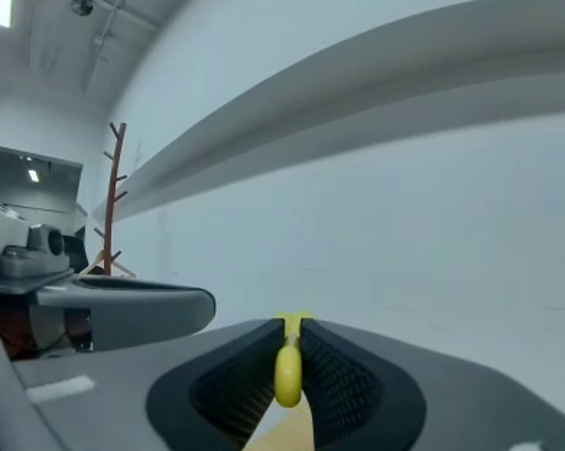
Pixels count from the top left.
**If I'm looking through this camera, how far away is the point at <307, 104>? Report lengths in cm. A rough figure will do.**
Roughly 51 cm.

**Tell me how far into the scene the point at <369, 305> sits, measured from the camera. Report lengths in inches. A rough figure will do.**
The camera is 16 in from the point at <369, 305>.

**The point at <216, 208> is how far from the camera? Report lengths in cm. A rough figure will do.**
Roughly 75 cm from the viewpoint.

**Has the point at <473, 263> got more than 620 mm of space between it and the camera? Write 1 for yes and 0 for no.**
0

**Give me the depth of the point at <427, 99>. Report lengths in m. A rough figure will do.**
The depth is 0.35 m.

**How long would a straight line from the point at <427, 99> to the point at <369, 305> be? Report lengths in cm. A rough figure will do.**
It's about 44 cm.

